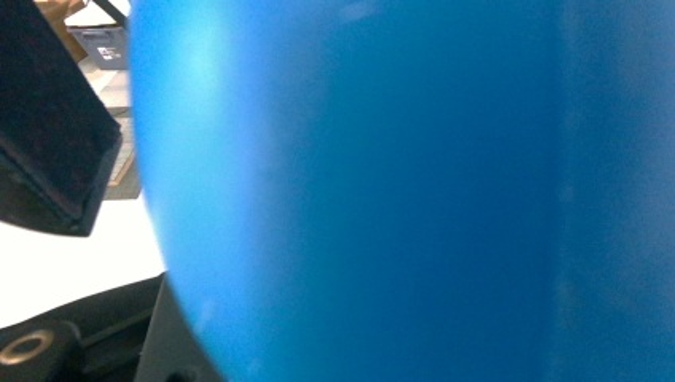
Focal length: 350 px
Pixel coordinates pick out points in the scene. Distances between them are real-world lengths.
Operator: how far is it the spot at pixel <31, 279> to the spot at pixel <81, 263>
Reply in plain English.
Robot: The Euclidean distance from the spot at pixel <31, 279> to the spot at pixel <81, 263> measures 0.136 metres.
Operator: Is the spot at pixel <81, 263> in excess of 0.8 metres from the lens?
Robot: Yep
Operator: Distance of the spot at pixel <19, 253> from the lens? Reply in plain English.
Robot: Measured from the camera, the spot at pixel <19, 253> is 1.101 metres away.
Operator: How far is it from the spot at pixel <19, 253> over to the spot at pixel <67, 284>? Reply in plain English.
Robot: Measured point to point, the spot at pixel <19, 253> and the spot at pixel <67, 284> are 0.245 metres apart.
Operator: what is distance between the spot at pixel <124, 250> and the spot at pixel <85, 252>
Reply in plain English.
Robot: A string stretched from the spot at pixel <124, 250> to the spot at pixel <85, 252> would measure 0.128 metres.
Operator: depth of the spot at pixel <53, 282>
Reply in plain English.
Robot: The scene depth at the spot at pixel <53, 282> is 1.021 metres.
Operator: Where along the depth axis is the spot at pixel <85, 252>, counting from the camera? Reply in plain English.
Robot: The scene depth at the spot at pixel <85, 252> is 1.098 metres.
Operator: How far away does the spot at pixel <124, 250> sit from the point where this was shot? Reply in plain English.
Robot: From where the picture was taken, the spot at pixel <124, 250> is about 1.099 metres away.
